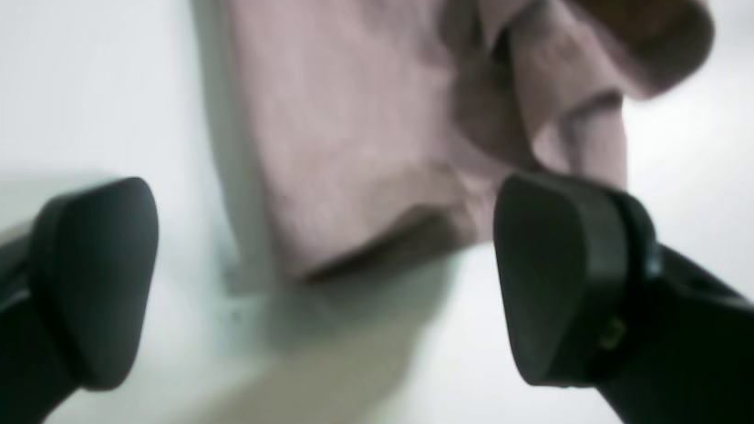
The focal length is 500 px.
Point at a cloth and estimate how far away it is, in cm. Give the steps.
Position in the image: (449, 30)
Edges: (241, 94), (705, 6)
Size in pixels = sqrt((705 - 241)^2 + (94 - 6)^2) = 472 px
Physical size ≈ 11.5 cm
Depth = focal length * physical size / size in pixels = 500 * 11.5 / 472 = 12.2 cm
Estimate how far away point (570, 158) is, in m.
0.132
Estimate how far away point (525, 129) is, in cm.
13.0
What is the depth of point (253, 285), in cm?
12.4
